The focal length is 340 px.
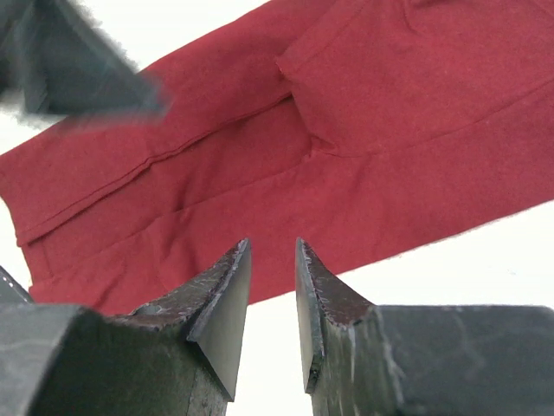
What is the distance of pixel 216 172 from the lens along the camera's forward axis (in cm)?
33.2

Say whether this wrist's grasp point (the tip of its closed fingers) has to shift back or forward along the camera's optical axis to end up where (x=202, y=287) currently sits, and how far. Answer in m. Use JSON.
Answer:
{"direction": "back", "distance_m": 0.057}

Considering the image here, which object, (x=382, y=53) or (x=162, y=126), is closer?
(x=382, y=53)

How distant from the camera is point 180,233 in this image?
339 millimetres

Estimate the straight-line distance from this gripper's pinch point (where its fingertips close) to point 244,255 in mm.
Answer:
24

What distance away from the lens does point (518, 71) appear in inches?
10.80

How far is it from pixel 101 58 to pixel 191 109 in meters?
0.142

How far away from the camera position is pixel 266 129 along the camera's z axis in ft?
1.055

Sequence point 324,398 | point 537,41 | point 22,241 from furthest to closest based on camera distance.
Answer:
point 22,241 > point 537,41 > point 324,398

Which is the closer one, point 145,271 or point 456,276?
point 456,276

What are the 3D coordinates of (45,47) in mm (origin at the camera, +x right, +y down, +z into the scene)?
(-127, -84, 179)

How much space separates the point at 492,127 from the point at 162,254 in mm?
322

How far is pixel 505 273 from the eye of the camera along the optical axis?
271 mm

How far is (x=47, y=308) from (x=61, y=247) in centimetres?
40.7

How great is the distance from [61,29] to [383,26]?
0.248 m

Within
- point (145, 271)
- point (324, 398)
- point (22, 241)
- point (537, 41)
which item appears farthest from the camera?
point (22, 241)

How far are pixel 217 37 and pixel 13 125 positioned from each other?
26.9cm

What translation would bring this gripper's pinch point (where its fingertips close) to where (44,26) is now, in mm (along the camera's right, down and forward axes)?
(-118, -111, 25)

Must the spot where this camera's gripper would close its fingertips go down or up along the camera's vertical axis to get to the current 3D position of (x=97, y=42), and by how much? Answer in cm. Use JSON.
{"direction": "up", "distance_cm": 11.3}

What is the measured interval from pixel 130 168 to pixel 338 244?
0.747 ft

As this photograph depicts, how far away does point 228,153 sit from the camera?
329 mm

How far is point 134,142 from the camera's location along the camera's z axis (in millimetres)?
355

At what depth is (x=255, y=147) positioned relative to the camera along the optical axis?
1.061 ft

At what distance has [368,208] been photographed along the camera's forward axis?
29.8 cm

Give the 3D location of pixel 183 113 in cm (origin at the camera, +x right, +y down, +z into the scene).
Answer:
(-10.2, -9.4, 34.2)

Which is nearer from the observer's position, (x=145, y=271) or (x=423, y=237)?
(x=423, y=237)

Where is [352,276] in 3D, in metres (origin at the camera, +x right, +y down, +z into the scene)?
(0.061, 0.061, 0.299)
